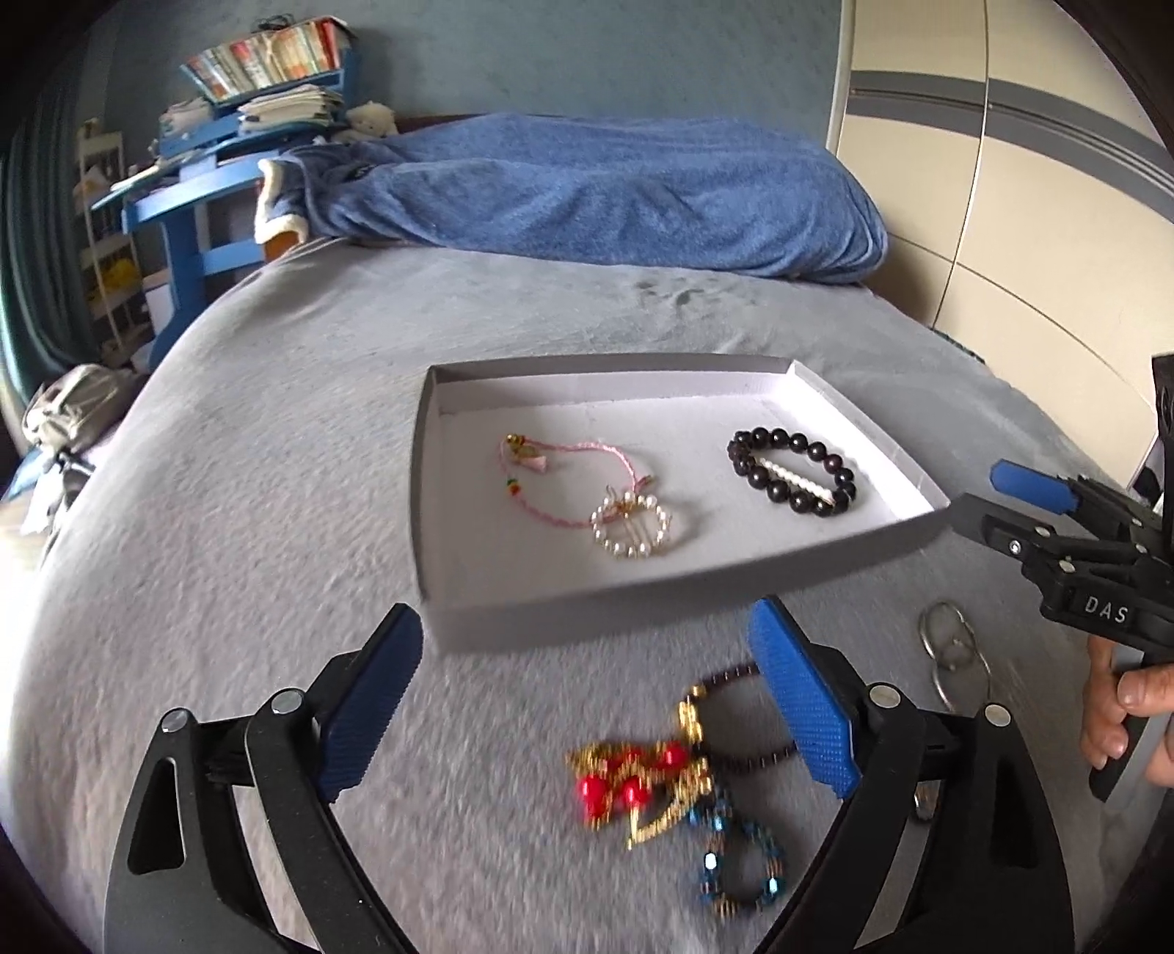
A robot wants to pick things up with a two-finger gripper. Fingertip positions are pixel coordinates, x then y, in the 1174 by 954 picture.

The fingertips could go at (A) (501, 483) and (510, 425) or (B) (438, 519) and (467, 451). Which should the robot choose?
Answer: A

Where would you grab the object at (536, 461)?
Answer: [[476, 445], [577, 465]]

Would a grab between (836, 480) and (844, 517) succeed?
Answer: No

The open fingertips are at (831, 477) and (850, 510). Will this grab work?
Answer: No

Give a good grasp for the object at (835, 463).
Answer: [[819, 482], [861, 503]]

